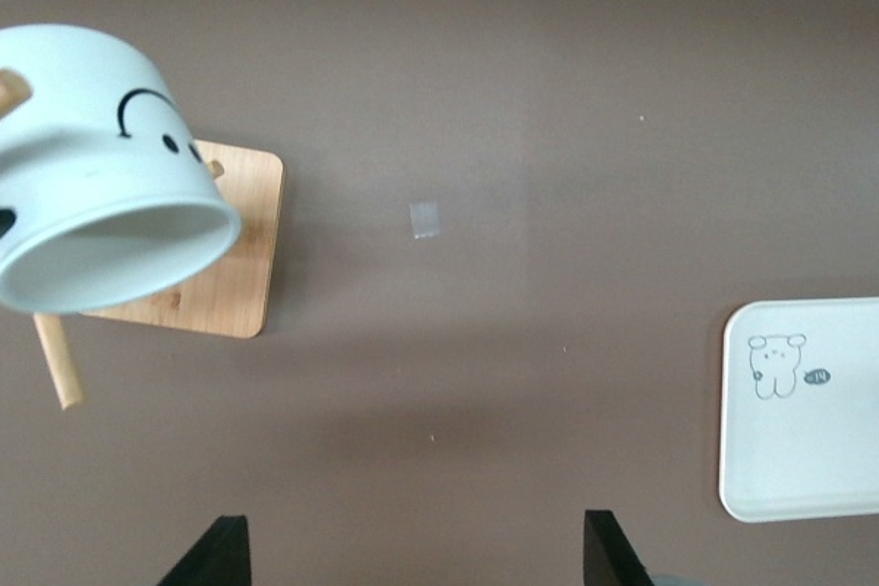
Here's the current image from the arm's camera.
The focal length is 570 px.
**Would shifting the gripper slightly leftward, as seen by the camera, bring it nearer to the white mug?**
yes

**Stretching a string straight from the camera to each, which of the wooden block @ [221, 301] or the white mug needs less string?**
the white mug

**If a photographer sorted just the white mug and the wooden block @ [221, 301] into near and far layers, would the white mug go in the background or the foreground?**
the foreground

